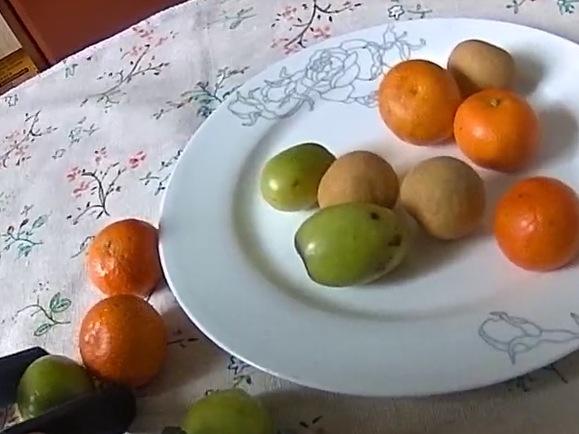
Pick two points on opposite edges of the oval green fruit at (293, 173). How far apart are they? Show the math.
Actual span ≈ 2.8 cm
Edges: (278, 209), (307, 143)
Apparent span = √((307 - 278)² + (209 - 143)²) = 72 px
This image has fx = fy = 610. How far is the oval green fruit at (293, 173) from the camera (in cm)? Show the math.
Depth = focal length · actual span / apparent span = 610 · 2.8 / 72 = 23.7 cm
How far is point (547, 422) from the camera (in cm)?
15.3
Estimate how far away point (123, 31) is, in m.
0.400
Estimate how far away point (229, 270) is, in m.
0.221
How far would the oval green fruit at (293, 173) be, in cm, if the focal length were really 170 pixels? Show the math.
Depth = focal length · actual span / apparent span = 170 · 2.8 / 72 = 6.6 cm
